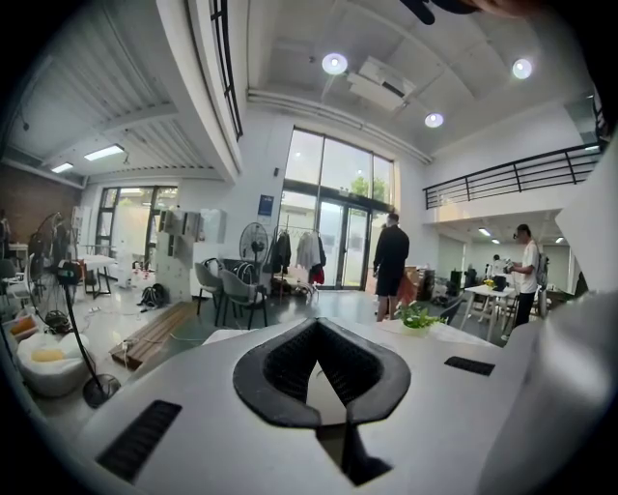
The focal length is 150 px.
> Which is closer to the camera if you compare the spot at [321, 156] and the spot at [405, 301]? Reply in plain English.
Of the spot at [321, 156] and the spot at [405, 301], the shallower in depth is the spot at [405, 301].
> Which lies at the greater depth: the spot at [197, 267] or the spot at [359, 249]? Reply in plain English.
Depth comparison of the spot at [197, 267] and the spot at [359, 249]: the farther is the spot at [359, 249].
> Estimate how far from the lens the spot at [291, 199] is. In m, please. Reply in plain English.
Measured from the camera, the spot at [291, 199] is 3.49 m away.
